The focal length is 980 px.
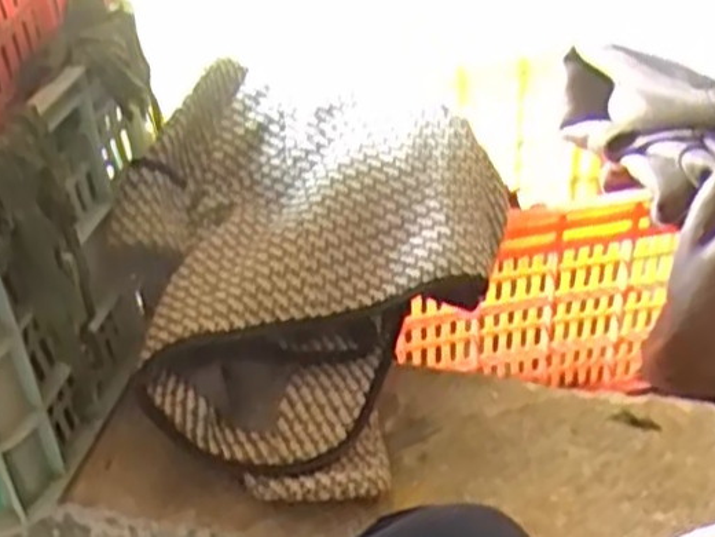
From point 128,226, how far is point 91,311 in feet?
0.229

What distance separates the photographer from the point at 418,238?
2.300 feet

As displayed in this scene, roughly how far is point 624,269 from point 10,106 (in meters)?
0.582

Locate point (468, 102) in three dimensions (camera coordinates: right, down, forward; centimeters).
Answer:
(12.8, -19.1, 112.6)

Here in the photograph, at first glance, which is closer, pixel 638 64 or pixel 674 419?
pixel 674 419

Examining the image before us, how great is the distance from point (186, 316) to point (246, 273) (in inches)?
2.01

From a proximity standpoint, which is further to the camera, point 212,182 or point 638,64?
point 638,64

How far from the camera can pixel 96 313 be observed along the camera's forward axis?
2.291 ft

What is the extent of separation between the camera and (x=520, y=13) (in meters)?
1.206

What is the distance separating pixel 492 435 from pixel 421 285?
0.498 ft

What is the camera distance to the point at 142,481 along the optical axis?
2.351 ft

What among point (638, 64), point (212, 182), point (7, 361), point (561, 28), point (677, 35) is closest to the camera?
point (7, 361)

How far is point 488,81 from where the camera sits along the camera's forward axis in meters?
1.134

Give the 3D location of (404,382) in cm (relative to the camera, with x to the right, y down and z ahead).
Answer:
(3.8, 9.2, 79.0)

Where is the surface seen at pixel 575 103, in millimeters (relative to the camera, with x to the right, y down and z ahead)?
(219, -165, 976)

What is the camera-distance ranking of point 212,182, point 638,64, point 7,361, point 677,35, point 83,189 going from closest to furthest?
point 7,361
point 83,189
point 212,182
point 638,64
point 677,35

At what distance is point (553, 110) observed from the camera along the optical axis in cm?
118.2

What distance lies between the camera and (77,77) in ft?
2.204

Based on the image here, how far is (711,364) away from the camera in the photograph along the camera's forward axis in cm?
82.0

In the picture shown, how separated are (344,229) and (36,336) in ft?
0.733

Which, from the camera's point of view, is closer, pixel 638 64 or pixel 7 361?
pixel 7 361

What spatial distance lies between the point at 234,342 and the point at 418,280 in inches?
5.27

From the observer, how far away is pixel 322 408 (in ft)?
2.224
